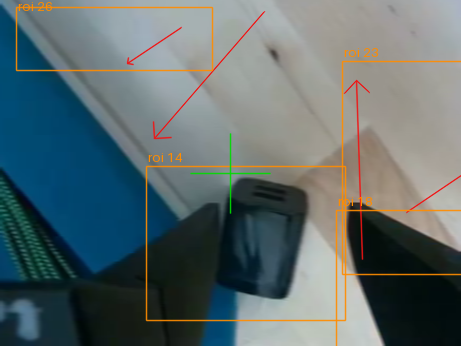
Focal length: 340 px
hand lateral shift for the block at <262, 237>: left: 8 mm
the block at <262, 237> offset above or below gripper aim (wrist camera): down: 16 mm
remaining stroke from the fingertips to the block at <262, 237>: 14 mm
